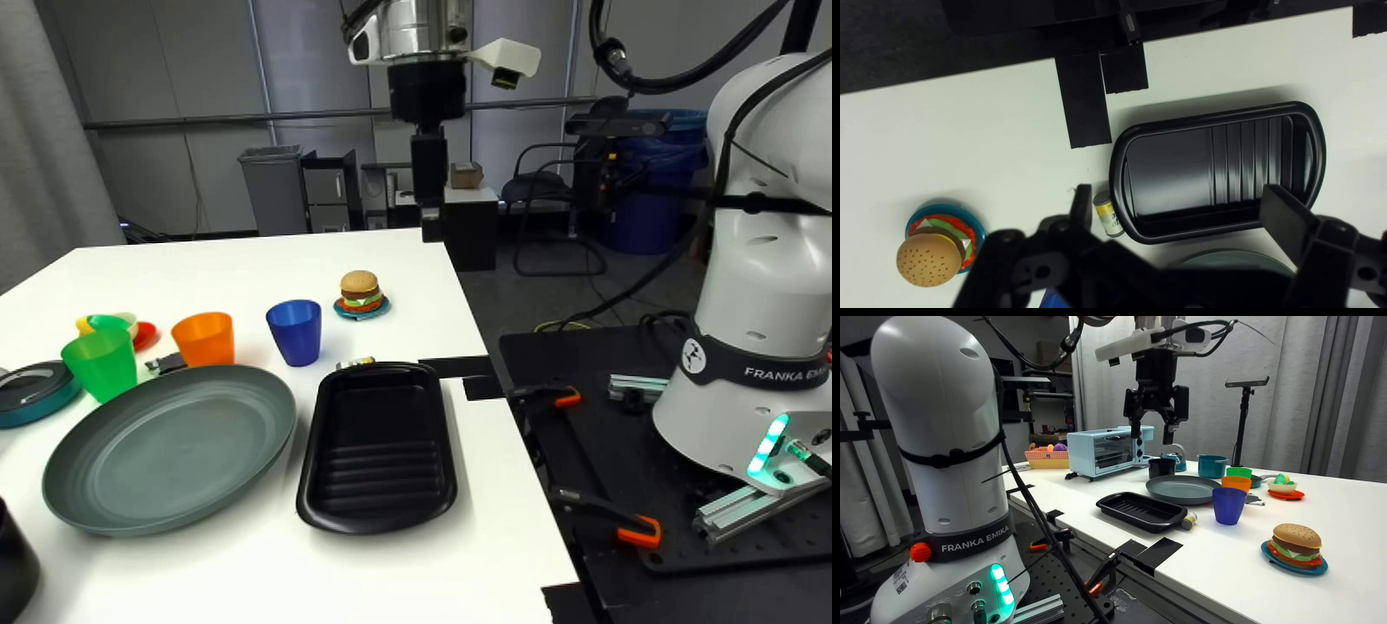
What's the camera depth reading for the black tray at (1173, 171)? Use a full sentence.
From the viewpoint of this photo, the black tray at (1173, 171) is 39.1 cm away.
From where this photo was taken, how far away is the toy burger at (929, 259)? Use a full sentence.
The camera sees the toy burger at (929, 259) at a depth of 33.7 cm.
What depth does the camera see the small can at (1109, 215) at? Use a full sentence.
The z-distance from the camera to the small can at (1109, 215) is 37.7 cm.
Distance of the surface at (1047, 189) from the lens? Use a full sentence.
The scene depth at the surface at (1047, 189) is 39.3 cm.
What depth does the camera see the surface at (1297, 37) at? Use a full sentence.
The surface at (1297, 37) appears at a camera distance of 35.8 cm.
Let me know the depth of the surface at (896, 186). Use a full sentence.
The surface at (896, 186) sits 38.2 cm from the camera.
